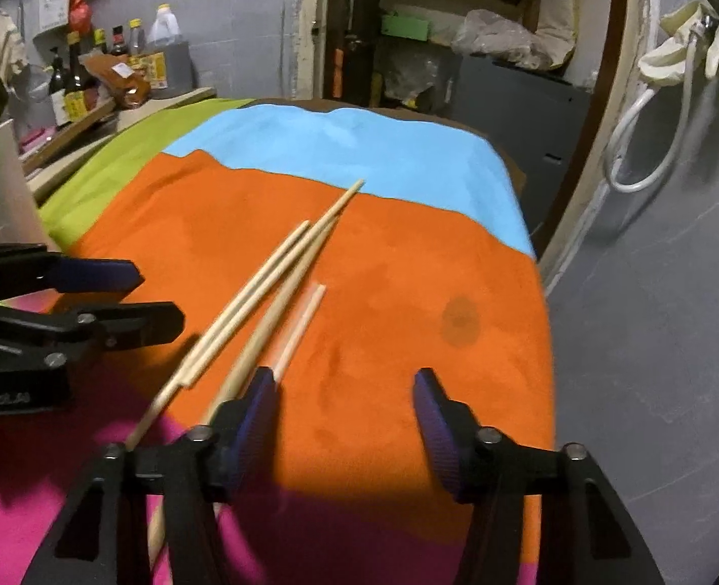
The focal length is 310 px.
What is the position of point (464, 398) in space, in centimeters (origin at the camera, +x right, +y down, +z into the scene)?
(4.7, 4.7, 12.9)

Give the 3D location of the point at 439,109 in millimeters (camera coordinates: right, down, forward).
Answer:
(322, -716, 1046)

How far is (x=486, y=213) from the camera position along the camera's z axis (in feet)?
0.73

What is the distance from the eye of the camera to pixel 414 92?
1.51 meters

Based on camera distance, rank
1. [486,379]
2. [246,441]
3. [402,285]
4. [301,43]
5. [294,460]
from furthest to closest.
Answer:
[301,43] → [402,285] → [486,379] → [294,460] → [246,441]

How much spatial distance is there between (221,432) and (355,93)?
1461 millimetres

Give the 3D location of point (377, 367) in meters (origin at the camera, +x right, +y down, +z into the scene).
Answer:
(0.008, 0.033, 0.137)

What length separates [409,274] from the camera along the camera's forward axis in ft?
0.57

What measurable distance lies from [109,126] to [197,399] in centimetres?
59.2

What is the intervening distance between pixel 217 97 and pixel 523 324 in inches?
31.33

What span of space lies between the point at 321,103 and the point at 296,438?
0.42 metres

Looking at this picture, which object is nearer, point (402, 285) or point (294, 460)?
point (294, 460)

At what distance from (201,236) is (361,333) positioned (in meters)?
0.12

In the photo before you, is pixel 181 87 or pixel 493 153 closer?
pixel 493 153

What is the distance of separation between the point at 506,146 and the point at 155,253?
105.5 centimetres

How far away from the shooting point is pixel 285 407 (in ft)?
0.39

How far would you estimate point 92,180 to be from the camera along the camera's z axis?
22.4 centimetres

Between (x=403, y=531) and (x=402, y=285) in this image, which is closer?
(x=403, y=531)

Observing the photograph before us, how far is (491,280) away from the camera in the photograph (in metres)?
0.18

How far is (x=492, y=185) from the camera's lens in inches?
9.98

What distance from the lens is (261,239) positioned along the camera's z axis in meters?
0.19

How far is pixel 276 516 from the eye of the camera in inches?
3.46

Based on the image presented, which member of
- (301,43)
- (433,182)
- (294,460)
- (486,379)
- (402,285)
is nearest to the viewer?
(294,460)
